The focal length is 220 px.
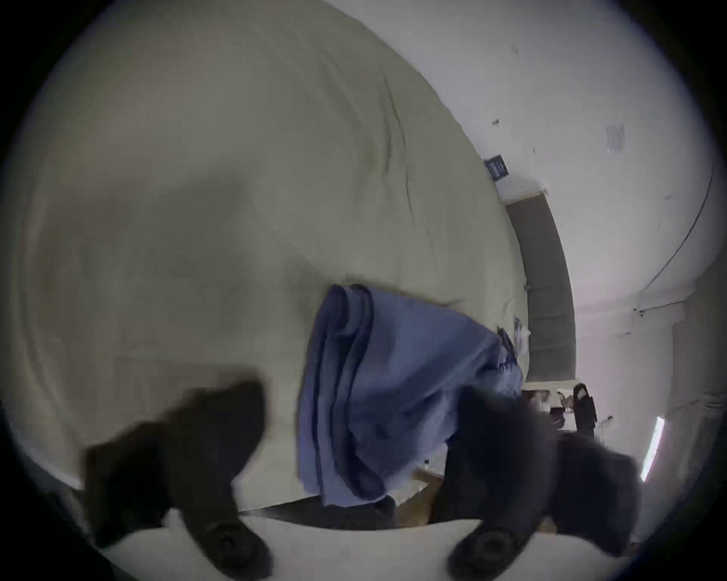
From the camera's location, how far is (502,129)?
73.3cm

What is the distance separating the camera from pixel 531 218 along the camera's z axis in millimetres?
989

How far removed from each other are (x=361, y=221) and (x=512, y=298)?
0.627 metres

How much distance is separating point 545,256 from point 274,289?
1314mm

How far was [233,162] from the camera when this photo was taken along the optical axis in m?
0.085

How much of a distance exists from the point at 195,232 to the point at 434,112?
556 mm

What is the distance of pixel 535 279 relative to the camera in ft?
2.973

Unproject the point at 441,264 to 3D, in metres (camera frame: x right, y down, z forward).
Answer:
(0.082, -0.029, 0.218)

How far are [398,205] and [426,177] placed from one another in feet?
0.306

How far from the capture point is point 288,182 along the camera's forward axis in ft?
0.349

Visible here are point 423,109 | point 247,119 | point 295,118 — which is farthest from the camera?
point 423,109

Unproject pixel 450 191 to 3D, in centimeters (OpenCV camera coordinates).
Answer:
(13.0, -15.0, 28.4)

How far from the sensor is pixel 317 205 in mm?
119

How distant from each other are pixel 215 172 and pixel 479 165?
87.8 cm

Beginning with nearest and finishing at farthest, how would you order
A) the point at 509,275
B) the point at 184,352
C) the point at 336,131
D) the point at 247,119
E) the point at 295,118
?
the point at 184,352 < the point at 247,119 < the point at 295,118 < the point at 336,131 < the point at 509,275

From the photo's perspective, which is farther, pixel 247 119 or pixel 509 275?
pixel 509 275

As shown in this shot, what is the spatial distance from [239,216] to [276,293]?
0.042m

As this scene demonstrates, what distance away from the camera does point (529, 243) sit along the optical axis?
3.192 feet

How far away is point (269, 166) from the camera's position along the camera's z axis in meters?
0.099

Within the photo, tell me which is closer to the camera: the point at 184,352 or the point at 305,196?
the point at 184,352

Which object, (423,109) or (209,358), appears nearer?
(209,358)

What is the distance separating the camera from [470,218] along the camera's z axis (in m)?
0.337

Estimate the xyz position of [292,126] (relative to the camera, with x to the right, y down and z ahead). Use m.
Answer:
(-0.047, -0.110, 0.110)
